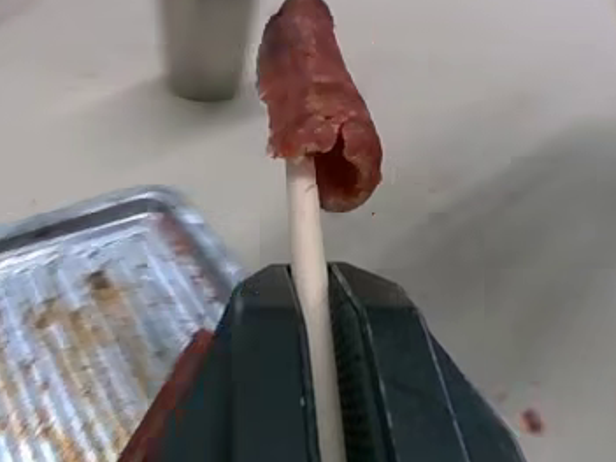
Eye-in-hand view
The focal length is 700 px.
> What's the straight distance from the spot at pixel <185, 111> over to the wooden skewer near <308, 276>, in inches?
12 inches
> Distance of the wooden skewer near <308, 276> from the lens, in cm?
9 centimetres
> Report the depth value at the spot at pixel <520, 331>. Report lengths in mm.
296 millimetres
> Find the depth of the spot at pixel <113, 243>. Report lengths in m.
0.29 metres
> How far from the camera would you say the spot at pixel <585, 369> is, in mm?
286 millimetres
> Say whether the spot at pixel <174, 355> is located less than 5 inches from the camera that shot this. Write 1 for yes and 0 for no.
0
